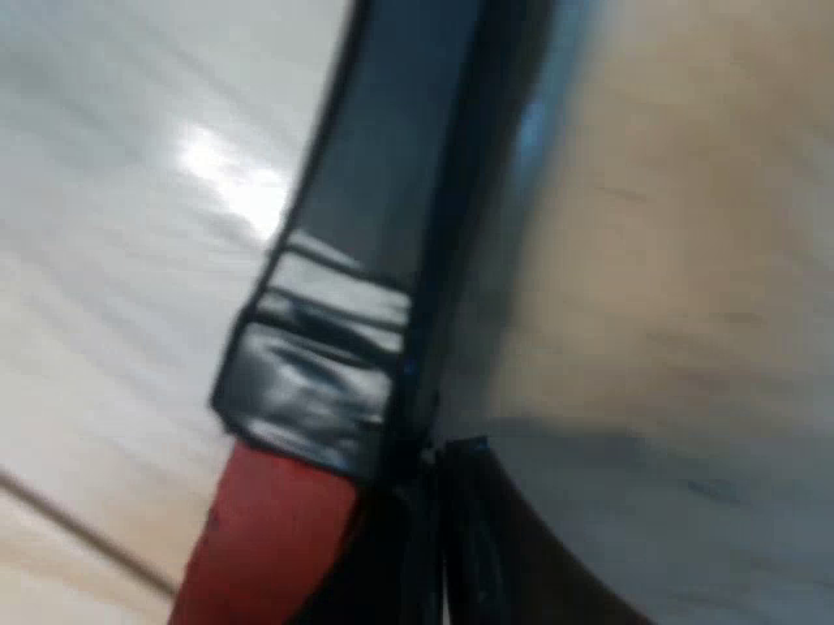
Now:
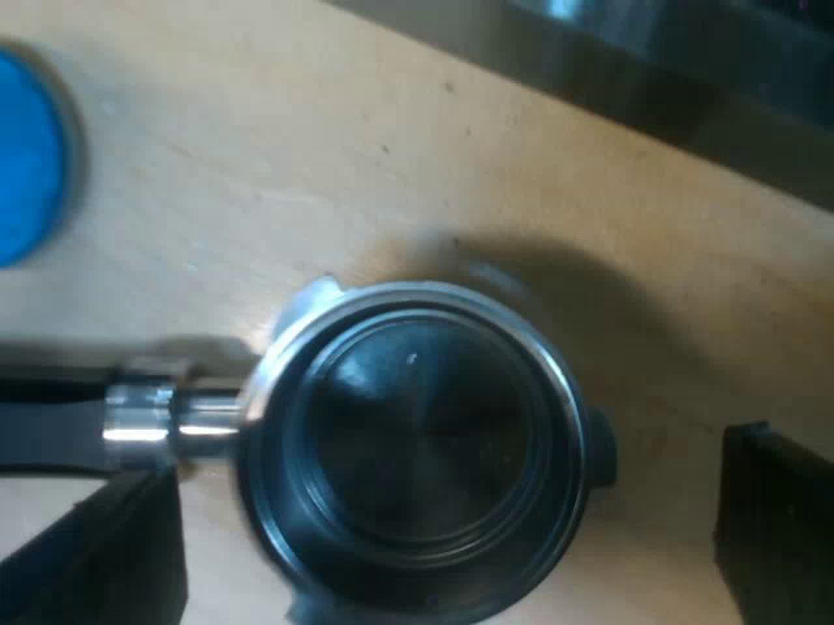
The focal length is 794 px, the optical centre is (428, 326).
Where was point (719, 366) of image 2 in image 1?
out of view
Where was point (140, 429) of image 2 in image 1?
out of view
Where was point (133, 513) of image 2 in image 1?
on the gripper
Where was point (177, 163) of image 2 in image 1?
out of view
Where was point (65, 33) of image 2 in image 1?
out of view
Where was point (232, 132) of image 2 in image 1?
out of view
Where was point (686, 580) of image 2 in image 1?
out of view
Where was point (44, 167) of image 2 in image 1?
out of view
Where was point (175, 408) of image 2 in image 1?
out of view
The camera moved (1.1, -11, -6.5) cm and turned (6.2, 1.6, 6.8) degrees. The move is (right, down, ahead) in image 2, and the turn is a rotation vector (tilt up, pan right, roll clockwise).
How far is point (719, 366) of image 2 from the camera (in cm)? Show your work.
In image 1: out of view, so can't triangulate
Depth by eye ~ 16.1 cm
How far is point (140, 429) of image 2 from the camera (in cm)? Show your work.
In image 1: out of view, so can't triangulate
Depth by eye ~ 15.3 cm
